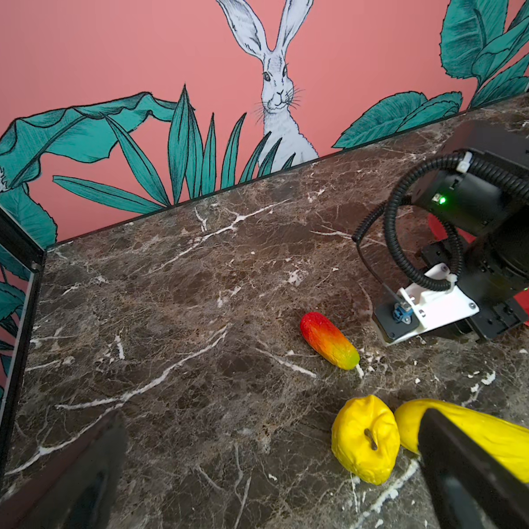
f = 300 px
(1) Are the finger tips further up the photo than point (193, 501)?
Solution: Yes.
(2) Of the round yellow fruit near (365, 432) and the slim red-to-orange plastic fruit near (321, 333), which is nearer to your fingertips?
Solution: The round yellow fruit.
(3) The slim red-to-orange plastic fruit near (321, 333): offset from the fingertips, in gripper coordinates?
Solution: Right 0.063 m, down 0.150 m, forward 0.218 m.
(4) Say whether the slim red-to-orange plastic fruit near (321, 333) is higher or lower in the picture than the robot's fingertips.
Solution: Higher.
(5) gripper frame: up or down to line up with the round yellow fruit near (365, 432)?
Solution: Down.
